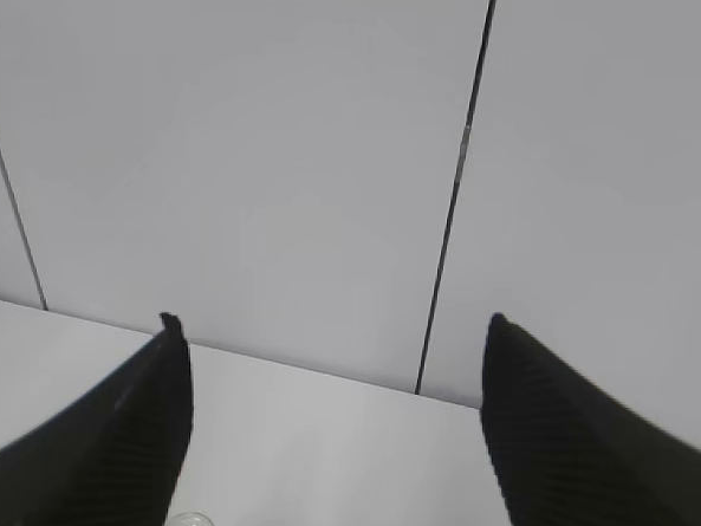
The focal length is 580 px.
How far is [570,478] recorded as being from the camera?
8.5 cm

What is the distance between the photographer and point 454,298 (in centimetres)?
48.3

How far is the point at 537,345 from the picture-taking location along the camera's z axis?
0.108 metres

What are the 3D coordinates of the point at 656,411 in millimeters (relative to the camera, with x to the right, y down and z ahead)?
(259, 126, 504)

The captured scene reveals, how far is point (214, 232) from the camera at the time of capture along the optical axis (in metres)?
0.507

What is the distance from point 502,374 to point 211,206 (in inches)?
16.28

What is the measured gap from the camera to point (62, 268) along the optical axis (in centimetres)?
58.7

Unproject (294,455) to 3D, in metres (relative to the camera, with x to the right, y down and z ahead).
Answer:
(-0.047, 0.163, 0.501)

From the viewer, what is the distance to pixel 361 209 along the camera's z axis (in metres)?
0.454

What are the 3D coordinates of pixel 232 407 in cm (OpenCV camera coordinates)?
(-10.8, 13.2, 53.7)

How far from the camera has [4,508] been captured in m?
0.063

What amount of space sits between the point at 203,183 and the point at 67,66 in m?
0.134

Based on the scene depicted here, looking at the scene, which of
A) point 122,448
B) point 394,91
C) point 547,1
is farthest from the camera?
point 394,91

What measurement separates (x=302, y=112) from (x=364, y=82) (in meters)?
0.054

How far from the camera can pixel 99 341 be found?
59.5 centimetres

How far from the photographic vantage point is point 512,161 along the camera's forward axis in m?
0.400

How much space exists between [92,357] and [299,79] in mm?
358

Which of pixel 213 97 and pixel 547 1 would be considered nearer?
pixel 547 1

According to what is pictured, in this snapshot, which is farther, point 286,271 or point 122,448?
point 286,271

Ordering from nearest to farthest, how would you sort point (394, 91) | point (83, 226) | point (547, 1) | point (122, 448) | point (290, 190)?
point (122, 448) < point (547, 1) < point (394, 91) < point (290, 190) < point (83, 226)

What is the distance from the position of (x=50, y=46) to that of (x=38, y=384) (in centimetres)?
30.7

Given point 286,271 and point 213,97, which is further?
point 286,271

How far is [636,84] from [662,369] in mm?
242
